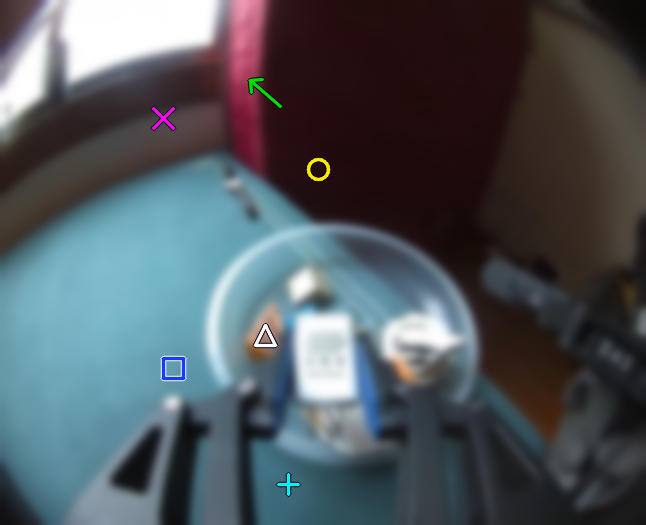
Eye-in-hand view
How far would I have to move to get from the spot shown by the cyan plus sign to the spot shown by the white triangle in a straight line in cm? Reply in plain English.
The spot shown by the white triangle lies at a distance from the spot shown by the cyan plus sign of about 11.3 centimetres.
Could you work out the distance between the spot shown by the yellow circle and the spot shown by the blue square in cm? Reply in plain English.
The spot shown by the yellow circle and the spot shown by the blue square sit about 40.1 centimetres from each other.
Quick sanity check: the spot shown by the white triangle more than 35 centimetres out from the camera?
No.
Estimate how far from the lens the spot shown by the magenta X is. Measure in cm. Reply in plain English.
Looking through the camera, the spot shown by the magenta X is about 38.3 centimetres away.
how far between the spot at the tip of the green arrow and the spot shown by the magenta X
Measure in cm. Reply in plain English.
The direct distance between the spot at the tip of the green arrow and the spot shown by the magenta X works out to 24.8 centimetres.
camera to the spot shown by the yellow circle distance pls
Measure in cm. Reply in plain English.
The scene depth at the spot shown by the yellow circle is 43.7 centimetres.
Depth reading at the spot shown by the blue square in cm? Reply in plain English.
From the viewpoint of this photo, the spot shown by the blue square is 16.9 centimetres away.
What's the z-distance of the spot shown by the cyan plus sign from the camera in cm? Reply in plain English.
The distance between the lens and the spot shown by the cyan plus sign is 12.3 centimetres.
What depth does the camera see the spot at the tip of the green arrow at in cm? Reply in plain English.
The estimated depth of the spot at the tip of the green arrow from the camera is 30.3 centimetres.
